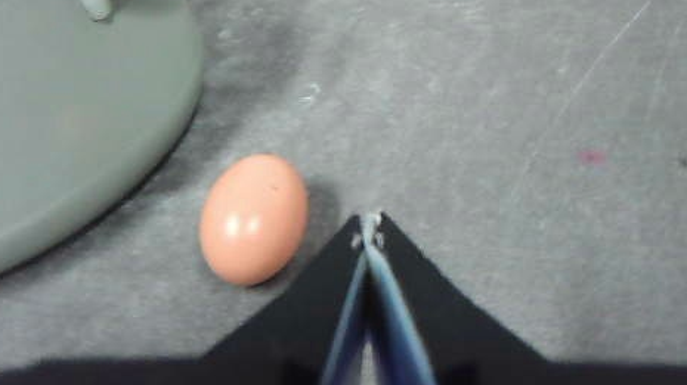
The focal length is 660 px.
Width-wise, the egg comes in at 0.042 m.
